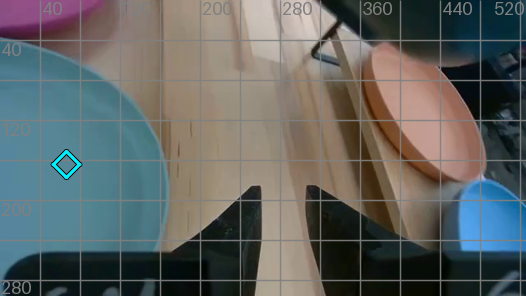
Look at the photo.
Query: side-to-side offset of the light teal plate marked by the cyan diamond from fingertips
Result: Left 13.1 cm
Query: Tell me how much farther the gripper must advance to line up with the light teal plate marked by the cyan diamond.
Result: About 5.3 cm
